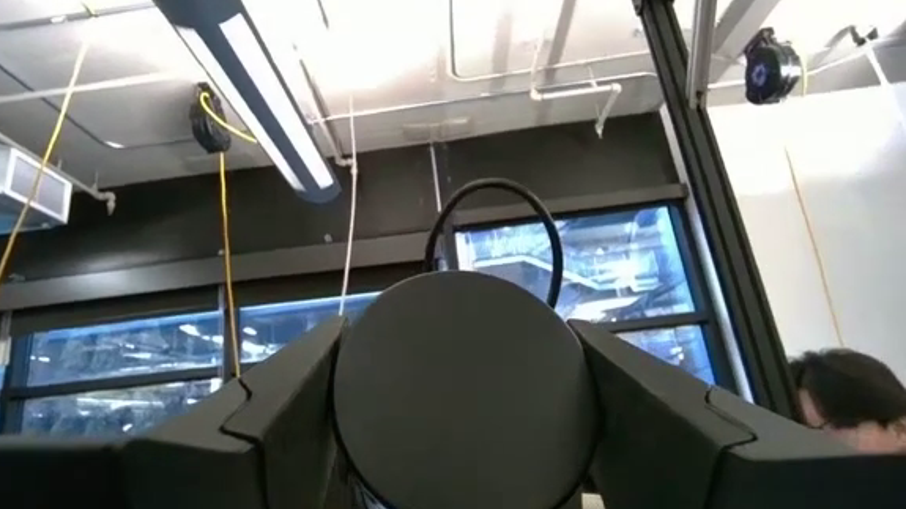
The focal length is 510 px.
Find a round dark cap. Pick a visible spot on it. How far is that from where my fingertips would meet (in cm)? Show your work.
Where the fingertips would meet: pixel (453, 340), depth ≈ 11.0 cm
Round dark cap: pixel (462, 390), depth ≈ 9.0 cm
Ahead = object depth - fingertip depth = 9.0 - 11.0 = -2.0 cm
Right of the fingertips ≈ 0.0 cm
Down from the fingertips ≈ 0.5 cm
Total distance = √(ahead² + right² + down²) = √((-2.0)² + 0.0² + 0.5²) = 2.1 cm
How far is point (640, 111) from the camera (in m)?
3.44
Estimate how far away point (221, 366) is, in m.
3.37
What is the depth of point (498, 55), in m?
2.77
